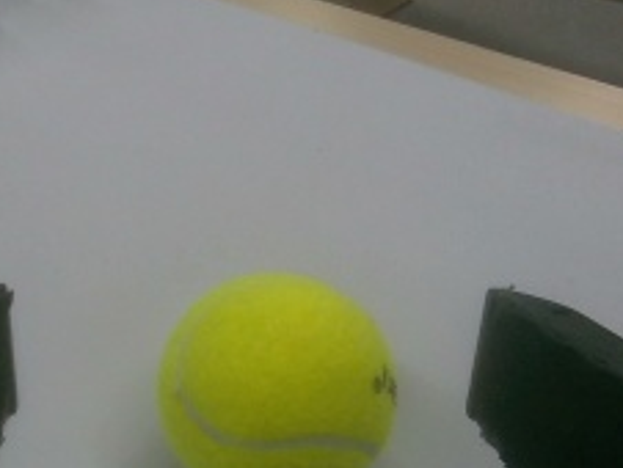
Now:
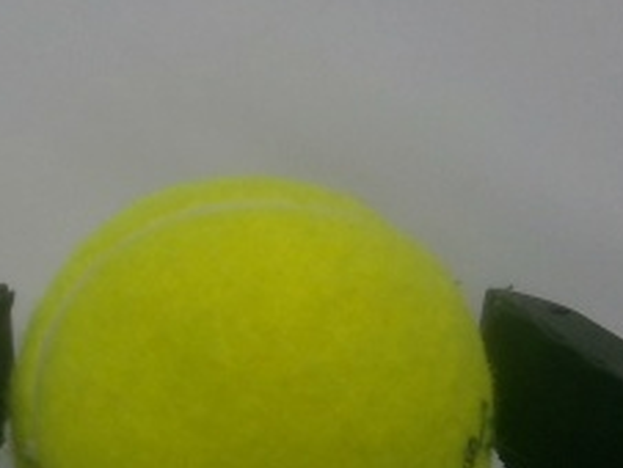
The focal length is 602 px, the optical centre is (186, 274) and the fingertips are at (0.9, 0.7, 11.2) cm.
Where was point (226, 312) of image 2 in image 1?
[270, 314]
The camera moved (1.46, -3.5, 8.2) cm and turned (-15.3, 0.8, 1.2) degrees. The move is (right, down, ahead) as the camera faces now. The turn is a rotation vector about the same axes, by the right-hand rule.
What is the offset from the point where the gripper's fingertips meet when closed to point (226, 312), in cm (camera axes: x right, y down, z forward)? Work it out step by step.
In image 1: (270, 314)
Lens distortion: small
With the camera's turn undone = (270, 314) rotated by (15.3, -0.8, -1.2) degrees = (262, 150)
Disparity in y = 150 - 312 = -162 px
Pixels from centre = 150 - 274 = -124 px
Depth = (focal length * move down - pixels from centre * move ahead) / disparity = (602 * (-3.5) - (-124) * 8.2) / (-162) = (-2107 - (-1016.8)) / (-162) = -1090.2 / (-162) = 6.7 cm
Right of the camera = (x - centre x) * depth / focal length = (226 - 186) * 6.7 / 602 = 0.4 cm
Down from the camera = (y - centre y) * depth / focal length = (312 - 274) * 6.7 / 602 = 0.4 cm
From the fingertips = (right, down, depth) - fingertips = (0.4, 0.4, 6.7) - (0.9, 0.7, 11.2) = (-0.5, -0.3, -4.5) cm
Between the fingers? maybe
